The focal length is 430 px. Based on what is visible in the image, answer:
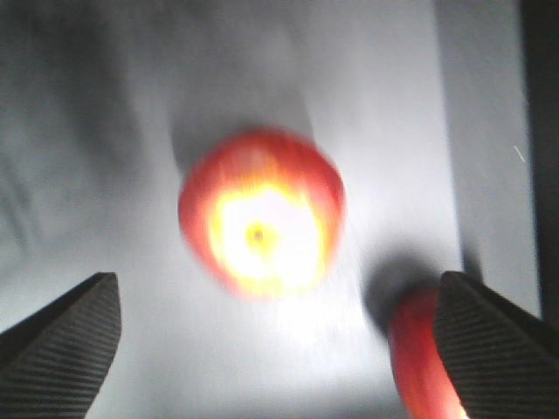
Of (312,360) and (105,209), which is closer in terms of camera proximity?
(105,209)

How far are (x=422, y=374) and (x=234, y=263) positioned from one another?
111 mm

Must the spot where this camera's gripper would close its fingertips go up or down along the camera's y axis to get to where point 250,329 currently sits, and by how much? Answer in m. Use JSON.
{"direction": "down", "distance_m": 0.051}

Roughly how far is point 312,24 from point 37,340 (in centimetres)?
20.3

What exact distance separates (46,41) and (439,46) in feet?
0.692

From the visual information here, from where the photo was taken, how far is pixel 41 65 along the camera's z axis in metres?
0.231

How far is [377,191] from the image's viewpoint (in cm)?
25.6

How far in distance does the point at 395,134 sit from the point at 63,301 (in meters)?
0.199

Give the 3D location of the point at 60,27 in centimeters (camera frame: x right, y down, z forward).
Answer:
(-11.4, -9.1, 22.8)

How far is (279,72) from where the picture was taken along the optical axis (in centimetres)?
23.7

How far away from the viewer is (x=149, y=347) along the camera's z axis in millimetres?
273

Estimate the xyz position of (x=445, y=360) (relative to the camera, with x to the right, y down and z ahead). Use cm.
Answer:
(4.4, 4.3, 11.6)

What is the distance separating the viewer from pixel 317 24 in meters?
0.232

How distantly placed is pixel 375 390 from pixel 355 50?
0.213m

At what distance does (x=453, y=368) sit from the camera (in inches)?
4.40

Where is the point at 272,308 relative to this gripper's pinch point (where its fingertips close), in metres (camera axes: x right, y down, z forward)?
(-0.004, 0.037, 0.150)

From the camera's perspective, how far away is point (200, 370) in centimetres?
27.8

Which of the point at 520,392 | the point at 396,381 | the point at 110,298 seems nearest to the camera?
the point at 520,392

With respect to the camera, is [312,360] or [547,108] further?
[312,360]

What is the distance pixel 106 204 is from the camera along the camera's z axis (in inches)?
9.86

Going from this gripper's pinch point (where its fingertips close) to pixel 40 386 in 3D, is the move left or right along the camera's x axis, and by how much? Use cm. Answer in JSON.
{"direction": "left", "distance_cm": 4.5}

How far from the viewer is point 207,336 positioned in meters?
0.272

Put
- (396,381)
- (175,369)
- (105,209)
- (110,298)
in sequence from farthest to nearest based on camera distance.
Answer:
(175,369) > (105,209) > (396,381) > (110,298)

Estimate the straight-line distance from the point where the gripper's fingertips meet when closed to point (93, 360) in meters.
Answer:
0.048

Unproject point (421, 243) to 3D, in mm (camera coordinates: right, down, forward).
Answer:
(87, 26, 264)

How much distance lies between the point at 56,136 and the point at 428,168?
0.211 m

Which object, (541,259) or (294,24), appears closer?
(294,24)
